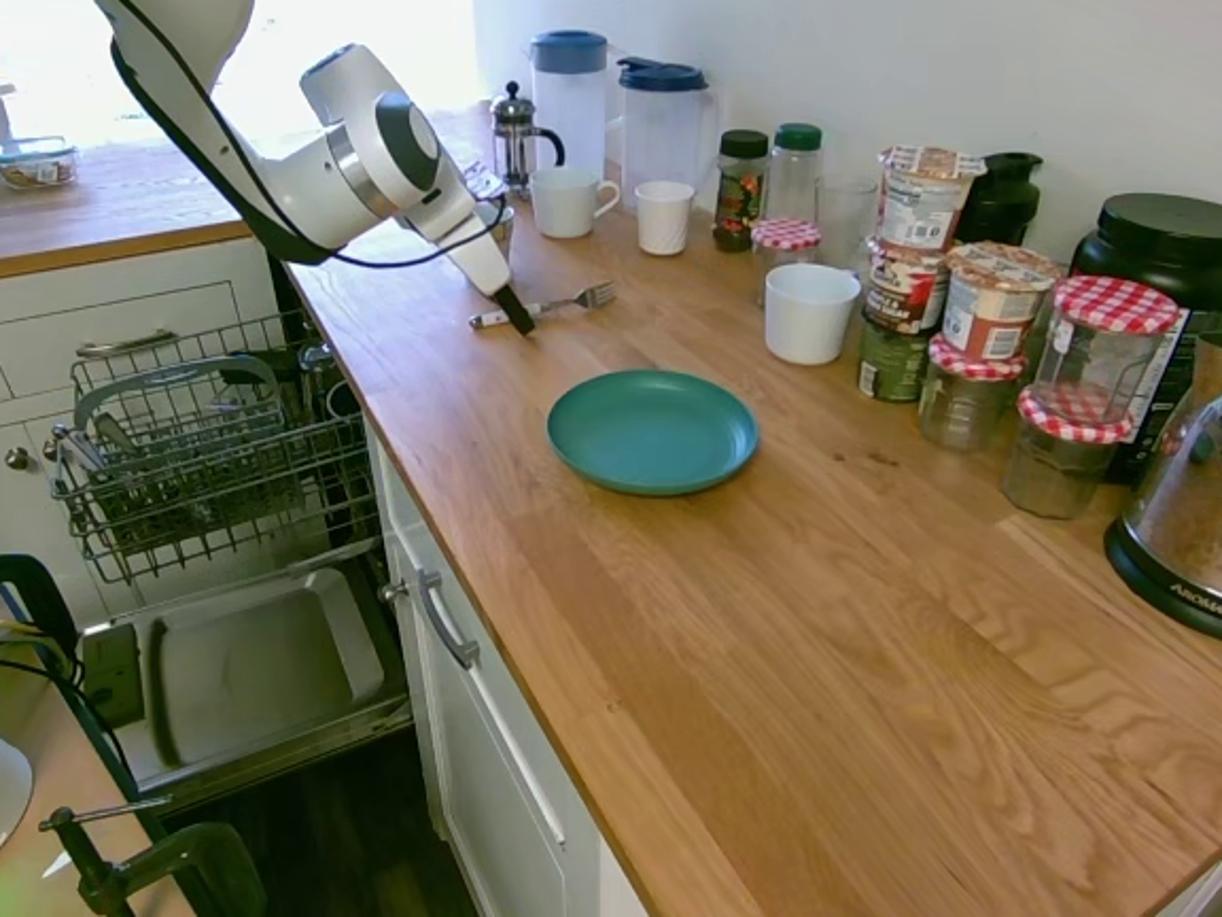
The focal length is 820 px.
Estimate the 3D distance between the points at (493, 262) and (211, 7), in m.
0.347
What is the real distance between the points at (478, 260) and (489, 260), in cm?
1.1
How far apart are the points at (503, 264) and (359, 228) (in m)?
0.153
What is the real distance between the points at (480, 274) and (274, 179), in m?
0.210
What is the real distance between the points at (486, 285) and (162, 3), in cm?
38.0
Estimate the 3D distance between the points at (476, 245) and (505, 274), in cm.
4.5
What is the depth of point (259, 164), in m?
0.716
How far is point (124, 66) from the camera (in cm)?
58.3
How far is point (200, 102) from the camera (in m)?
0.617
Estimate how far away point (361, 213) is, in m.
0.728
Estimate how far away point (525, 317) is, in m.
0.936
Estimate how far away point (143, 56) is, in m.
0.566
